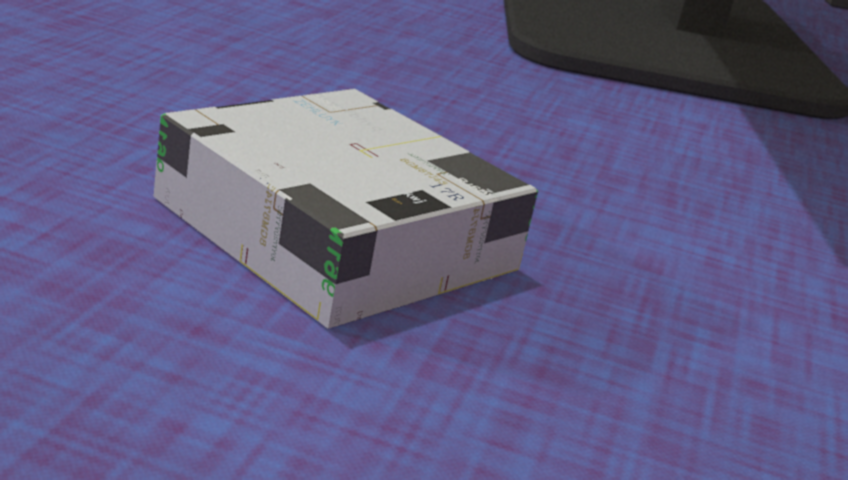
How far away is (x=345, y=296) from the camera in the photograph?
0.290 metres

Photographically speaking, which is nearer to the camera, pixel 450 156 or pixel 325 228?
pixel 325 228

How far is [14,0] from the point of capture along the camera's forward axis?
1.581 ft

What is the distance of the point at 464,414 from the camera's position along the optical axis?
26.9 cm

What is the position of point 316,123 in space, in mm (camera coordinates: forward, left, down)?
(343, 32, -35)

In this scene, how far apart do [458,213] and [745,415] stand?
90mm

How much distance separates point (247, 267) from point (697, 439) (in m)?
0.125

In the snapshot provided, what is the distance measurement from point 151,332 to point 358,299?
5.2 cm

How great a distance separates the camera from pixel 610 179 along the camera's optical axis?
0.422m

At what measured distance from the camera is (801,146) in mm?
499

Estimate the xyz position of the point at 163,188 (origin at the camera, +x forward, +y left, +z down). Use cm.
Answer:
(33.4, 7.6, -1.5)

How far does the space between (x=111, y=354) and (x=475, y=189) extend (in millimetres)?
110

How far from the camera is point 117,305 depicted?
0.284 metres

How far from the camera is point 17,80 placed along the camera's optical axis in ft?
1.323

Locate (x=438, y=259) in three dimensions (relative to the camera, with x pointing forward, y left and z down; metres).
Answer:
(0.310, -0.004, 0.005)

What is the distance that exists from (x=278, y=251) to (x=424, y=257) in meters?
0.038

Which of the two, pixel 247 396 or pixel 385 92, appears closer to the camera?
pixel 247 396

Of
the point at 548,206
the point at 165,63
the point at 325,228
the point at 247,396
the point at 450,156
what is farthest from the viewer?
the point at 165,63

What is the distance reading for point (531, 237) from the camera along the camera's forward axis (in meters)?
0.364

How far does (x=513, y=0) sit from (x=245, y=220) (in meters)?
0.329

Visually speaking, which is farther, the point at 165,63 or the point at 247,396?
the point at 165,63

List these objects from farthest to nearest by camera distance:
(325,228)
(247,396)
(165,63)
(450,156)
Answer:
(165,63) > (450,156) > (325,228) > (247,396)

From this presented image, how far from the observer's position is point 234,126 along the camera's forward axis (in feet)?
1.078
